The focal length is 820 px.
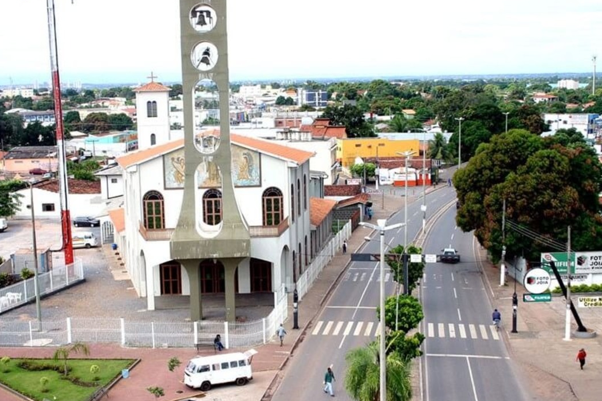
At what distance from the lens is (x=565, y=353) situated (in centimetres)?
3719

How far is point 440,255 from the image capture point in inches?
2320

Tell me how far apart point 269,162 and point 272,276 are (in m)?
6.49

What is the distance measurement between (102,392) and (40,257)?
75.7 feet

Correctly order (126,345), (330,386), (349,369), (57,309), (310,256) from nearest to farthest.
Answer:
(349,369)
(330,386)
(126,345)
(57,309)
(310,256)

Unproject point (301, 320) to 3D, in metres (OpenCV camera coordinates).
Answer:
(0.00, 6.21, 42.54)

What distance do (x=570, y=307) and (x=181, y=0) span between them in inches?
940

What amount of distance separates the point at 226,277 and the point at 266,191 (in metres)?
7.27

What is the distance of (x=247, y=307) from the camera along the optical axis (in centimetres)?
4543

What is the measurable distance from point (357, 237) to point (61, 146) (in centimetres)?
2761

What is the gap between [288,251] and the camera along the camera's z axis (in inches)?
1878

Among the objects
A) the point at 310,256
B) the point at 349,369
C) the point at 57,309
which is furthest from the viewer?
the point at 310,256

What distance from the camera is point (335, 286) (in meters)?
50.7

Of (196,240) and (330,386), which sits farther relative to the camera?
(196,240)

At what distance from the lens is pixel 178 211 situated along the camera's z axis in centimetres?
4610

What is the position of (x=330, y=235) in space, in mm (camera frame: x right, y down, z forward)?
(2395, 2814, 66104)

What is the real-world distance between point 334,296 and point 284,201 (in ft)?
21.1

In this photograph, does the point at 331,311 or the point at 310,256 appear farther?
the point at 310,256

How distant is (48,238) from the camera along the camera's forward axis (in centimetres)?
6806

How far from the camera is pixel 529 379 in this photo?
33.8 meters

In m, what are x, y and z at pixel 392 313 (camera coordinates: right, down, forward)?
(3.86, 4.76, 34.65)

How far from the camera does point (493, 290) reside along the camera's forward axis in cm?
4916

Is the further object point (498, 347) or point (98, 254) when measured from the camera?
point (98, 254)
